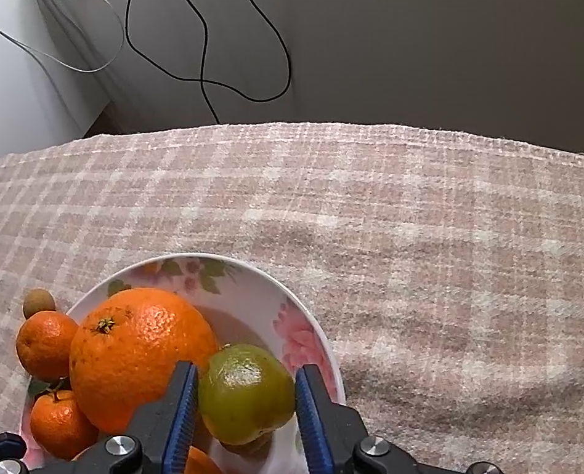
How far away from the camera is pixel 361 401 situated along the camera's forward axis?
6.53 inches

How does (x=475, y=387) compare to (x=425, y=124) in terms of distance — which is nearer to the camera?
(x=475, y=387)

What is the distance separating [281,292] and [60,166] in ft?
1.036

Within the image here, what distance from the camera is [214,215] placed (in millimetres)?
255

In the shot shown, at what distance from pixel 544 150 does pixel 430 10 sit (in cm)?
29.3

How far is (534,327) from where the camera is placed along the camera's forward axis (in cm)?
16.6

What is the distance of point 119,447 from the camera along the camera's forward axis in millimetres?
67

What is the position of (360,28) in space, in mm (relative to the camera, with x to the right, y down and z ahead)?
(102, -288, 464)

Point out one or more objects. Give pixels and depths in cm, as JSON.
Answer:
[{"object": "floral plate", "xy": [305, 323], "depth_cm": 16.2}, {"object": "yellow-green fruit", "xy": [245, 400], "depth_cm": 11.0}]

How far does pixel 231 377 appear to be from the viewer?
11.3 cm

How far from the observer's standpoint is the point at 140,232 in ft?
0.861

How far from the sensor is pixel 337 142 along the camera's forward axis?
268 mm

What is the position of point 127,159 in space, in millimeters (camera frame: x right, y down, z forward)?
(-147, -74, 319)

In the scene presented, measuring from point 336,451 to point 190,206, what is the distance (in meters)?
0.218

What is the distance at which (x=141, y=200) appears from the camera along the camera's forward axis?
0.282 m

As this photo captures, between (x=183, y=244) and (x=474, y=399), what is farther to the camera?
(x=183, y=244)

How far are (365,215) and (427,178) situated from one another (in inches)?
1.99

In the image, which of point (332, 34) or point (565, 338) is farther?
point (332, 34)
